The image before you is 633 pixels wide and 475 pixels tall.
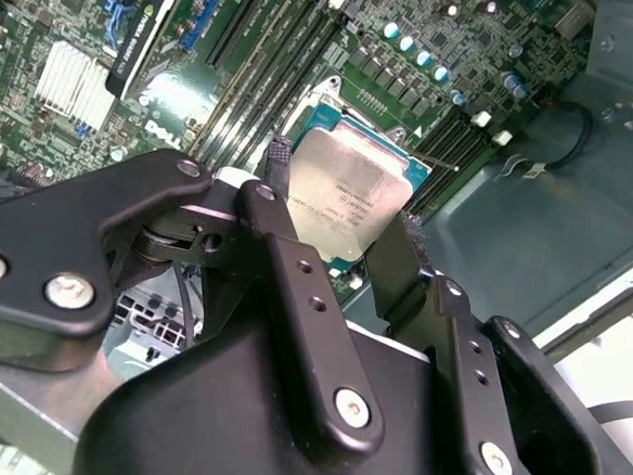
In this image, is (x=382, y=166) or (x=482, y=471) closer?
(x=482, y=471)

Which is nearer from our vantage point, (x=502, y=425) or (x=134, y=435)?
(x=134, y=435)

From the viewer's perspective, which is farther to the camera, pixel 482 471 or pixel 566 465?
pixel 566 465

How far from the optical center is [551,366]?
0.108 meters

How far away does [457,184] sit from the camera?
309 mm

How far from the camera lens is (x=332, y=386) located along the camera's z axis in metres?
0.063

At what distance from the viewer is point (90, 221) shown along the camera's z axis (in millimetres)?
73

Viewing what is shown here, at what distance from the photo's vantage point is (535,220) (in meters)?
0.239

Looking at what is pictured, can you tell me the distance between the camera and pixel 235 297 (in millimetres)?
94

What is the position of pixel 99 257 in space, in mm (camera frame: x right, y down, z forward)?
(-35, 3, 68)

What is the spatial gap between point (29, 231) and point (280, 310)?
42 mm

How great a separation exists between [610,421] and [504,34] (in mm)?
280

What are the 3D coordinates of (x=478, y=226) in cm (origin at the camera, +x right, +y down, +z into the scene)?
(10.4, -0.7, 28.0)

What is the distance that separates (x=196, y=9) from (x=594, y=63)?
0.673 ft

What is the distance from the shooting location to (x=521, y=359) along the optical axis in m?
0.105

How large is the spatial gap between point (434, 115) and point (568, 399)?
0.221 metres

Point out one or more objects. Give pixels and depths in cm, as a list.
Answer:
- motherboard (468, 18): 25.3 cm
- cpu (351, 191): 14.5 cm

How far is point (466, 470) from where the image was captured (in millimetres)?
65
